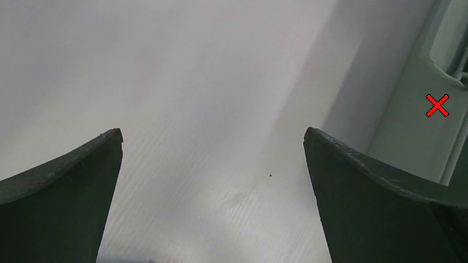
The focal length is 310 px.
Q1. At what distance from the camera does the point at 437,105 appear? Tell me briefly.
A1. 281 millimeters, roughly.

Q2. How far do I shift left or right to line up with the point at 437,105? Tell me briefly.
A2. About 204 millimeters right.

